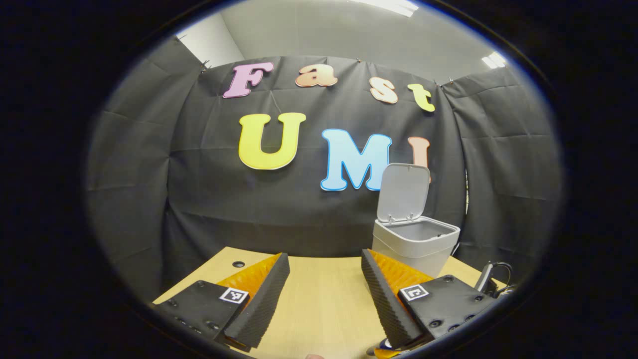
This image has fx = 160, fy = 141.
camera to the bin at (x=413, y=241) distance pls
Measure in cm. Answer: Approx. 28.1 centimetres
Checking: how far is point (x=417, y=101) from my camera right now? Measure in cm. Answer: Approx. 88.6 centimetres
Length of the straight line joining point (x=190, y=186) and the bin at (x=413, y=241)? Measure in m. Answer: Approx. 1.028 metres
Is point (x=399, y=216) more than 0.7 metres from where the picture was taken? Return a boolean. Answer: False
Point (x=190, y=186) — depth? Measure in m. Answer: Approx. 0.696 metres
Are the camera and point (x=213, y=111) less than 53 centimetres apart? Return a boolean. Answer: False
